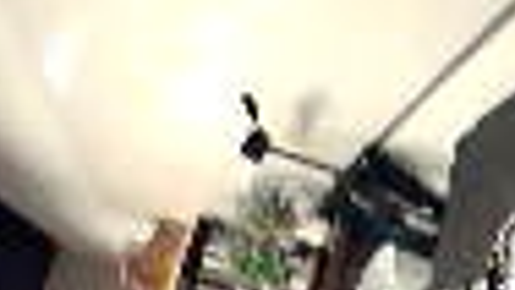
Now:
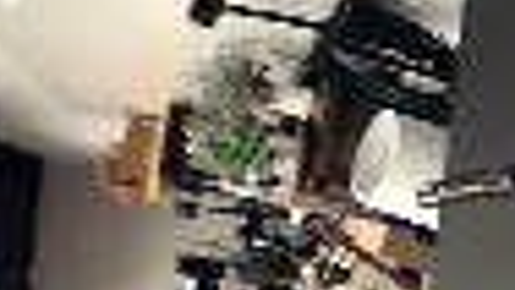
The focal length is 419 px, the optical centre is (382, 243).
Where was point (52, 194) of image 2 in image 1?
[60, 284]
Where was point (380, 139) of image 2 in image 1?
[380, 267]
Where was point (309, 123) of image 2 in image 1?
[322, 250]
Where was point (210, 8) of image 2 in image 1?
[257, 148]
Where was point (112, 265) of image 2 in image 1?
out of view
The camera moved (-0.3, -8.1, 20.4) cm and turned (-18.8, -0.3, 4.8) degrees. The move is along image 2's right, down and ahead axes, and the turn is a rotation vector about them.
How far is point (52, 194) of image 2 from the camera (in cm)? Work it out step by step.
Same point in image 1: (60, 284)
Lens distortion: too large to triangulate
Depth by eye ≈ 530.9 cm
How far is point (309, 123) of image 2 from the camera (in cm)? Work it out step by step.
Same point in image 1: (322, 250)
Lens distortion: small
Without the rotation = (322, 250) rotated by (18.8, 0.3, -4.8) degrees = (316, 114)
Parallax in y = 114 - 123 = -9 px, too small to triangulate
Depth by eye ≈ 139.8 cm
